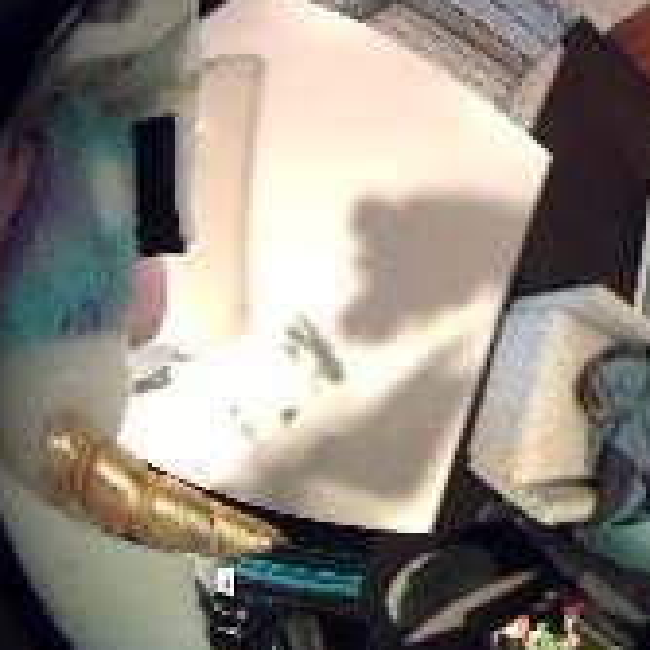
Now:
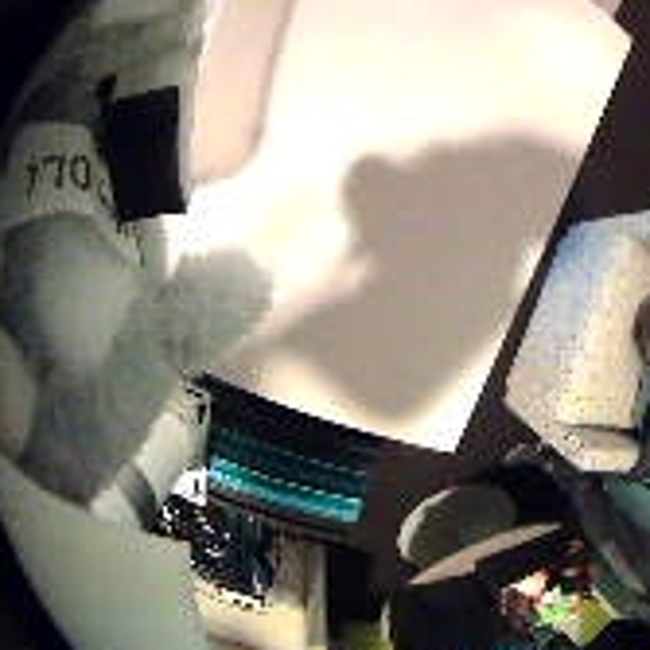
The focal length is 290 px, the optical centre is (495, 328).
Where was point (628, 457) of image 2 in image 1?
[585, 505]
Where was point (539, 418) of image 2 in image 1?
[502, 481]
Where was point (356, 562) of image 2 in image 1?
[354, 631]
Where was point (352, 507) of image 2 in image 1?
[353, 582]
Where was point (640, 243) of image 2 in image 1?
[573, 316]
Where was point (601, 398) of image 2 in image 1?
[555, 457]
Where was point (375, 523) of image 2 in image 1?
[368, 594]
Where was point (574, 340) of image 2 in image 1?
[523, 412]
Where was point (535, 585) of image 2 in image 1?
[519, 629]
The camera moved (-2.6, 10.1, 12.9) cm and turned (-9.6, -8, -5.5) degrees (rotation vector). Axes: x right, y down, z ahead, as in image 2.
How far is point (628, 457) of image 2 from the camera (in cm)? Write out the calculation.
Same point in image 1: (585, 505)
Lens distortion: too large to triangulate
Estimated depth ~ 81.8 cm
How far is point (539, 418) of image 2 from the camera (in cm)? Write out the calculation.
Same point in image 1: (502, 481)
Lens distortion: too large to triangulate
Estimated depth ~ 95.7 cm
